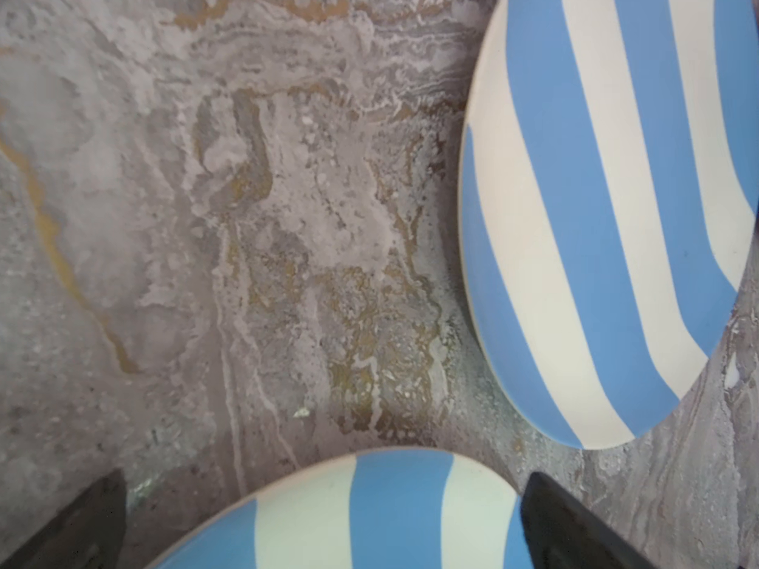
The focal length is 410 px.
(1) How far left or right of the fingertips is the striped plate at (614, 146)? (in m) Leave out the unit. Use signs: + is left.
Solution: -0.117
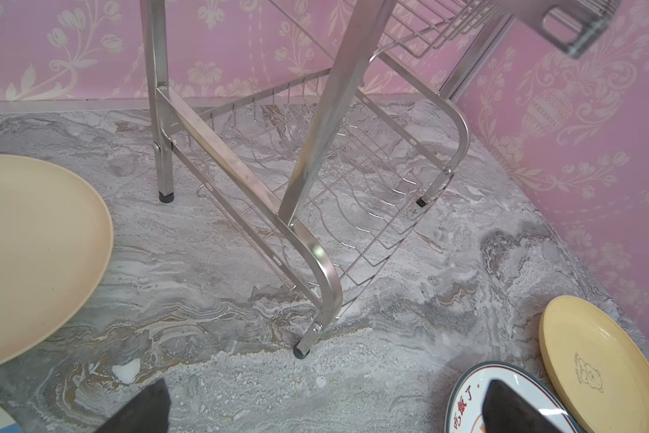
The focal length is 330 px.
(2) How far left or right of the fingertips is the dish rack at (298, 163)? (in m) Leave out the unit. Positive means left.
Solution: 0.014
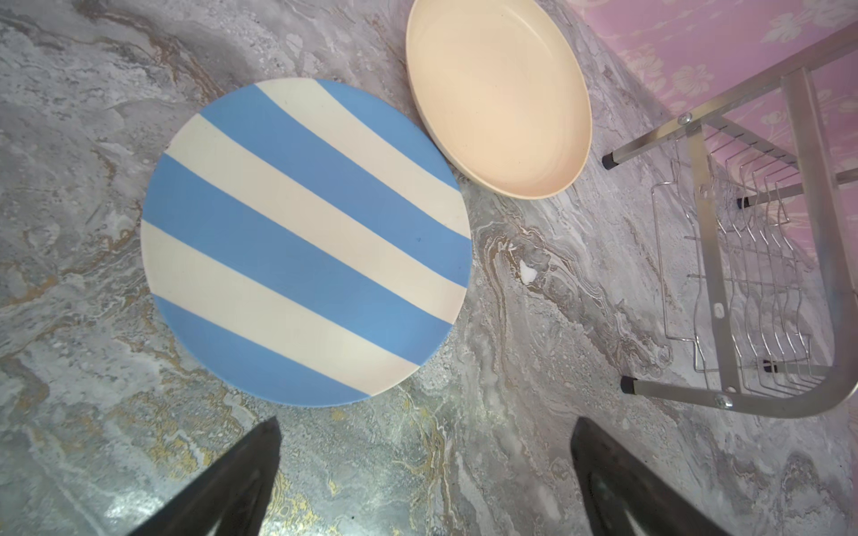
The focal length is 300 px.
(3) How far left or right of the fingertips is the plain cream-yellow plate at (498, 88)? (in m) Leave out the unit. Use signs: + is left.
Solution: -0.074
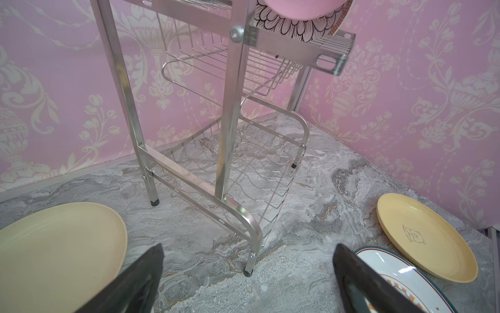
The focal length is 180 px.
(4) How far left or right of the fingertips is the cream plate at (63, 248)? (in m) Leave out the unit. Positive means left.
Solution: 0.295
